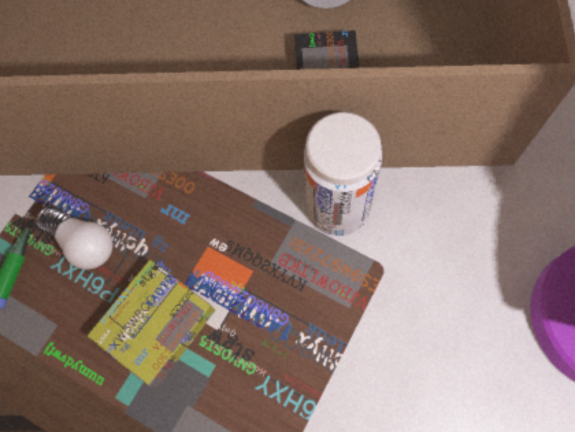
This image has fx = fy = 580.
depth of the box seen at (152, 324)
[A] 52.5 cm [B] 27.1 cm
[A]
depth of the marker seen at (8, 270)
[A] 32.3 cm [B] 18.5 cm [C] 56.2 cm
[C]
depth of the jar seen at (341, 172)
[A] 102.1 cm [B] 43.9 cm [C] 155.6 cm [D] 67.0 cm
[B]
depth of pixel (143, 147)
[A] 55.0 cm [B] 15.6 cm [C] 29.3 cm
[A]
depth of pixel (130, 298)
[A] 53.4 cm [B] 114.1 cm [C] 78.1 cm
[A]
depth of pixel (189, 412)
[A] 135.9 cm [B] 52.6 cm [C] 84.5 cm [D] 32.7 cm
[B]
